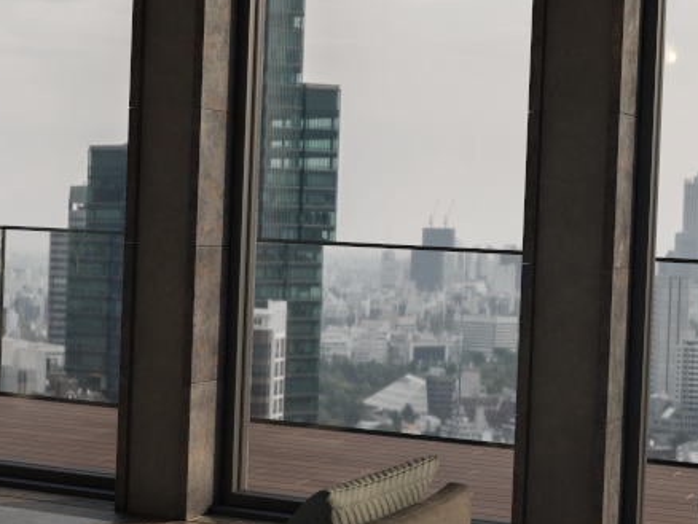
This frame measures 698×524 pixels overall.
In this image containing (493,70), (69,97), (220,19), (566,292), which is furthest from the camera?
(69,97)

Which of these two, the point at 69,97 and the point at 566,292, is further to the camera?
the point at 69,97

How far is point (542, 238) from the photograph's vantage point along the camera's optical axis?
552 centimetres

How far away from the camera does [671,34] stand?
5525mm

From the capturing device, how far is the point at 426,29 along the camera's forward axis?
6.05 metres

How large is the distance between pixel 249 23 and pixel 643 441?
2.57 meters

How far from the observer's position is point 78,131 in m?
6.95

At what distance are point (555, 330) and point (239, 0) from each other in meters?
2.17

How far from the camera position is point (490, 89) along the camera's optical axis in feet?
19.4

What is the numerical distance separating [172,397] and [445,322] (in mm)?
1275

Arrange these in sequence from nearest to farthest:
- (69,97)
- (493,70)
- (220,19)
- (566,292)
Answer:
1. (566,292)
2. (493,70)
3. (220,19)
4. (69,97)

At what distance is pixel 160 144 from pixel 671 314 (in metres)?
2.40

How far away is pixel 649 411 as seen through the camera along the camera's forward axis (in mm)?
5585

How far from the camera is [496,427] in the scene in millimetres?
5911

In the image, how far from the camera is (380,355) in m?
6.18

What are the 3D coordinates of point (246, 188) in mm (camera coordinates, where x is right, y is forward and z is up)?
(-457, 6479, 332)

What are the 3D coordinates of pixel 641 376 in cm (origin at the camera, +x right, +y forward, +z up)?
(117, 556, -46)

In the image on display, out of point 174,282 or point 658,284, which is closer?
point 658,284

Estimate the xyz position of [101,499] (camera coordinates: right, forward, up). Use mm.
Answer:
(-1136, 6755, -1102)

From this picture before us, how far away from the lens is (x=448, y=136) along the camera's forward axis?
6.01 meters

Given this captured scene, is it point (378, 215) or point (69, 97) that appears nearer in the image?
point (378, 215)

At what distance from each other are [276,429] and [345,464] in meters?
0.38

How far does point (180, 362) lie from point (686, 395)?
2237 millimetres
